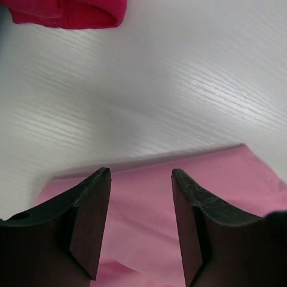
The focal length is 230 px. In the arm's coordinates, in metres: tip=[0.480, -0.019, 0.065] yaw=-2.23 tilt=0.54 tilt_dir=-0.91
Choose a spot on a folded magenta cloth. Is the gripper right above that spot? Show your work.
Folded magenta cloth: at (70, 12)
Where the gripper would land: (134, 147)
Gap right in the image: about -0.036 m
Gap up in the image: about 0.094 m
Image right, in the arm's axes = (cos(yaw), sin(yaw)) = (cos(-2.23), sin(-2.23)) = (-0.612, -0.790)
Image up, in the arm's axes = (-sin(yaw), cos(yaw)) = (0.790, -0.612)
Move = gap right * image right + gap up * image up = -0.036 * (-0.612, -0.790) + 0.094 * (0.790, -0.612) = (0.096, -0.029) m
Target = tip + move = (0.480, -0.019) + (0.096, -0.029) = (0.576, -0.048) m
Length of the move = sqrt(0.096^2 + (-0.029)^2) = 0.100 m
Lined up (within 0.02 m)? 0.100 >= 0.02, so no
